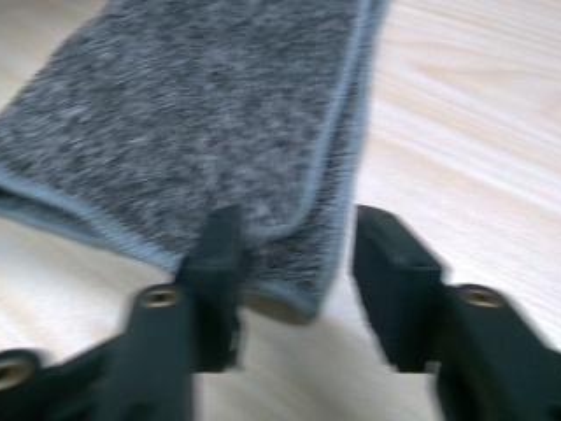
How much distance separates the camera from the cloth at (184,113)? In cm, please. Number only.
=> 16.6
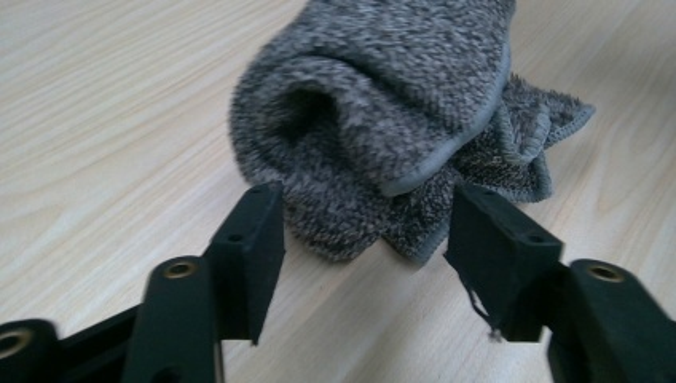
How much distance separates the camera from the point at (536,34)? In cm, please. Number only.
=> 23.0
